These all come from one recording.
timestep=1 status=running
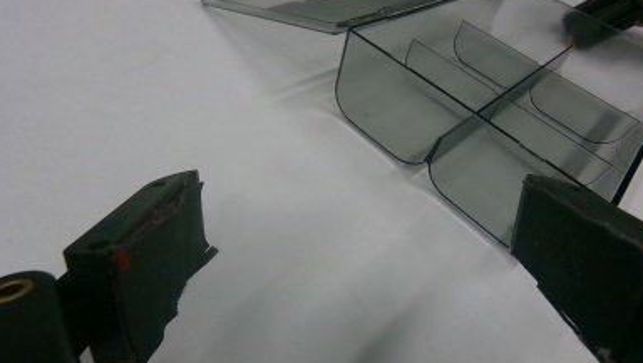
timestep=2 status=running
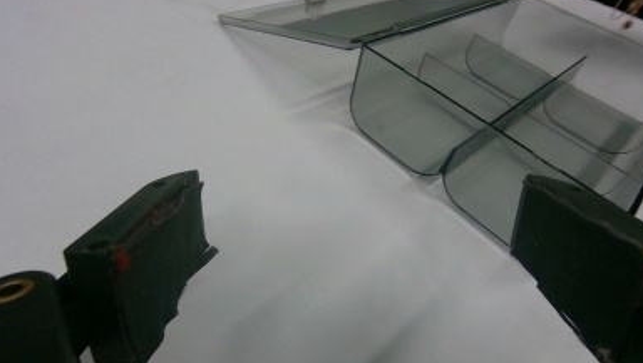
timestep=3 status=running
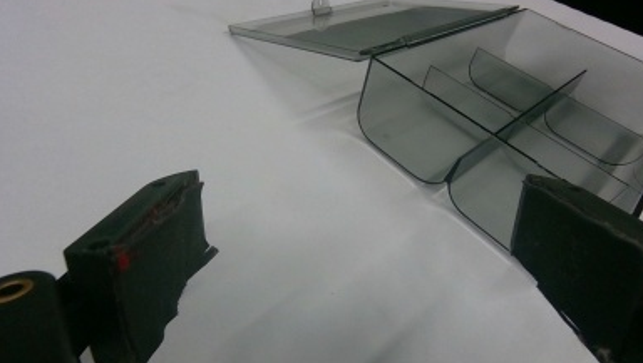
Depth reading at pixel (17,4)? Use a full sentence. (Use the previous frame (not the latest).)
Pixel (17,4) lies at roughly 224 millimeters from the camera.
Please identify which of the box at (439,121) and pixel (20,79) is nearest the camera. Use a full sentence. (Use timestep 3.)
Weighing the box at (439,121) against pixel (20,79) for camera distance, the nearer is the box at (439,121).
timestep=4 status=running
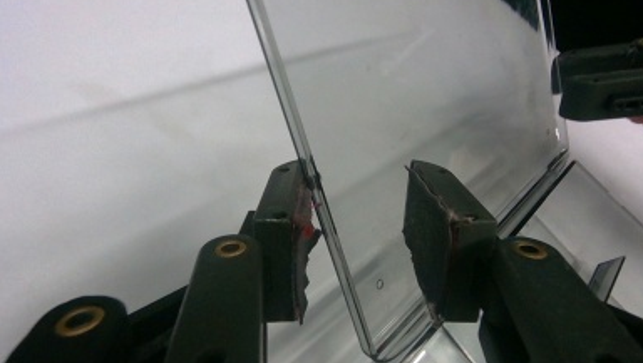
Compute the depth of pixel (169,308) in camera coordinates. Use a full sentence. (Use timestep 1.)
Relative to the camera, pixel (169,308) sits at a depth of 77 millimeters.
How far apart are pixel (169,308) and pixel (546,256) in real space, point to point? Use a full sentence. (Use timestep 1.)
The distance separating pixel (169,308) and pixel (546,256) is roughly 83 millimeters.
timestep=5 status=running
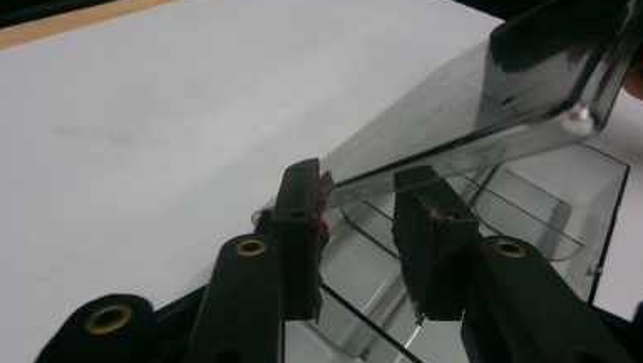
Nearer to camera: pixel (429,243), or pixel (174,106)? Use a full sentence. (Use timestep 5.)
Of pixel (429,243) and pixel (174,106), nearest the camera position is pixel (429,243).
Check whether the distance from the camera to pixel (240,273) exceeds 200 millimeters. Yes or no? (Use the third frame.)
No.
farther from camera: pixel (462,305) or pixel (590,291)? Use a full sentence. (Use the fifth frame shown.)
Seen from the camera, of pixel (462,305) and pixel (590,291) the further one is pixel (590,291).
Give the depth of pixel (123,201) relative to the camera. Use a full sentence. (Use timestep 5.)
The estimated depth of pixel (123,201) from the camera is 205 millimeters.
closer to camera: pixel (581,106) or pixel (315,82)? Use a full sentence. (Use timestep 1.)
Between pixel (581,106) and pixel (315,82), the one more in the foreground is pixel (315,82).
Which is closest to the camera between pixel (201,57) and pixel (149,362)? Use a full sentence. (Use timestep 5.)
Of pixel (201,57) and pixel (149,362), the lower depth value goes to pixel (149,362).
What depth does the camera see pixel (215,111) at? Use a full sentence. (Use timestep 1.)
From where the picture was taken, pixel (215,111) is about 174 millimeters away.
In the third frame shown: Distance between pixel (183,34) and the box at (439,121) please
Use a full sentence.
The 3D distance between pixel (183,34) and the box at (439,121) comes to 184 millimeters.
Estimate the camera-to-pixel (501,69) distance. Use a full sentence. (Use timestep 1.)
The range from the camera to pixel (501,69) is 251 millimeters.
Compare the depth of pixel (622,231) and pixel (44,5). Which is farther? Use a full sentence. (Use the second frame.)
Between pixel (44,5) and pixel (622,231), the one that lies farther from the camera is pixel (44,5).
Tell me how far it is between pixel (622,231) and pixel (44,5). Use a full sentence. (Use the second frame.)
Pixel (622,231) and pixel (44,5) are 307 millimeters apart.
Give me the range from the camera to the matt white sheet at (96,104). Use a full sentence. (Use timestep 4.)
From the lens, the matt white sheet at (96,104) is about 169 millimeters away.
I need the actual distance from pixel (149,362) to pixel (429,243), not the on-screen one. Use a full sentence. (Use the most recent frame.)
The distance from pixel (149,362) to pixel (429,243) is 57 millimeters.
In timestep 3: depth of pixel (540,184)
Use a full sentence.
Measured from the camera, pixel (540,184) is 84 millimeters away.
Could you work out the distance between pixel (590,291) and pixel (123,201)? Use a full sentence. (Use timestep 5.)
distance from pixel (590,291) to pixel (123,201) is roughly 266 millimeters
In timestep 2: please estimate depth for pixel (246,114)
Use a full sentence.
Relative to the camera, pixel (246,114) sits at a depth of 187 millimeters.
